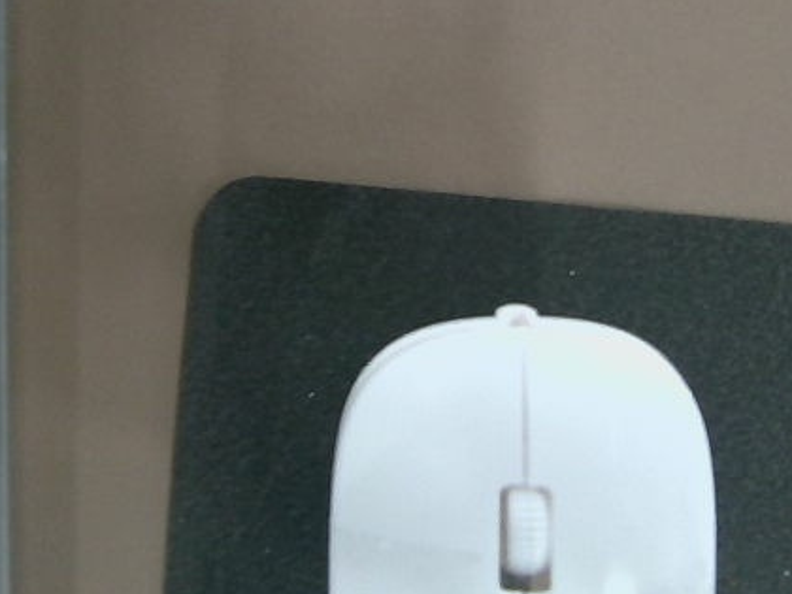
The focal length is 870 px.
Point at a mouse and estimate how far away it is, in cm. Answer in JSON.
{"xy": [525, 481], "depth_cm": 12.1}
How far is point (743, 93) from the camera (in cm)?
19.1
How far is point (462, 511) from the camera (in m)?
0.12
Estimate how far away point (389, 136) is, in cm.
17.8
